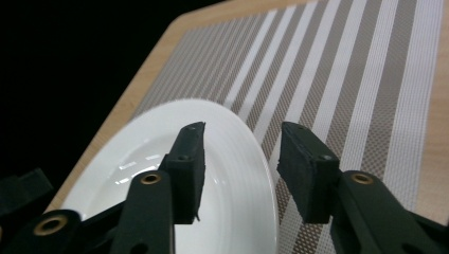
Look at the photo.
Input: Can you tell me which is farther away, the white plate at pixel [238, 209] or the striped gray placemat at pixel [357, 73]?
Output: The striped gray placemat
